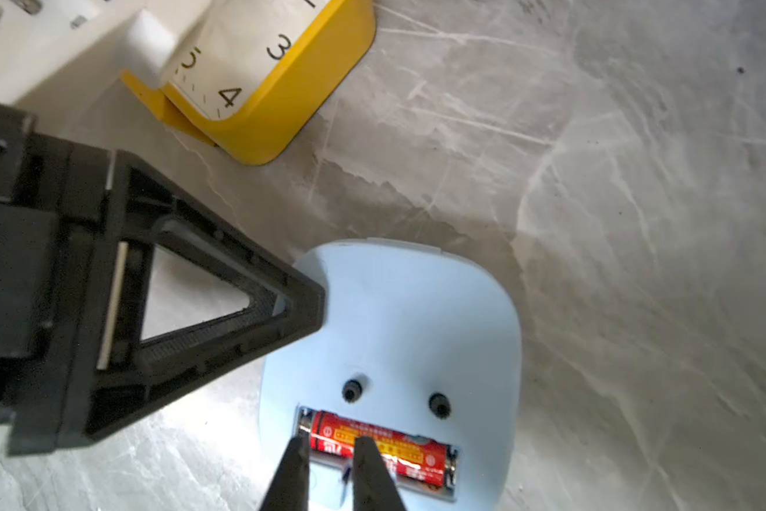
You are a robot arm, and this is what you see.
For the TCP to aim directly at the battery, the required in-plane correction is 3 centimeters to the right and 3 centimeters down.
